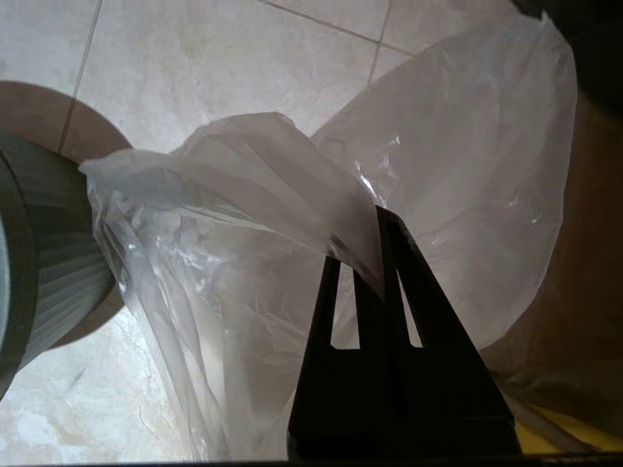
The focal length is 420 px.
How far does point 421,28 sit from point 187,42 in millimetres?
263

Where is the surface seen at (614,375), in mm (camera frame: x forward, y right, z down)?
(502, 385, 181)

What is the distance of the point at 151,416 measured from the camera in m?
0.478

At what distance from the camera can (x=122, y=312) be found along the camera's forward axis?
18.65 inches

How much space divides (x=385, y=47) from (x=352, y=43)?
0.127 feet

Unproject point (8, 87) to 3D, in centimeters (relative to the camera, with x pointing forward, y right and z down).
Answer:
(43.2, -30.0, -14.5)

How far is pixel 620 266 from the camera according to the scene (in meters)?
0.503

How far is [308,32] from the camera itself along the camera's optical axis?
463 mm

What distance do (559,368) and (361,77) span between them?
1.422 feet

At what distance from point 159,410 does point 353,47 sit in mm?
463

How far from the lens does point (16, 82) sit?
1.419ft

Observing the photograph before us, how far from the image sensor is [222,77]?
17.83 inches

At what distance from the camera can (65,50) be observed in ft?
1.427

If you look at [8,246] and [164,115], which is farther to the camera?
[164,115]

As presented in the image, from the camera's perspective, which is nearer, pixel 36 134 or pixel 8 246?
pixel 8 246

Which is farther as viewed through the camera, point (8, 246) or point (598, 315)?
point (598, 315)

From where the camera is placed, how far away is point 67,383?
465mm

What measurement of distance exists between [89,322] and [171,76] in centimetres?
27.8

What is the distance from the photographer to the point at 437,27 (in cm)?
48.0

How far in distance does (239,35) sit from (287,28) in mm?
53

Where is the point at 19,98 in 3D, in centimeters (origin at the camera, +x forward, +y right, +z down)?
(43.4, -29.1, -13.5)
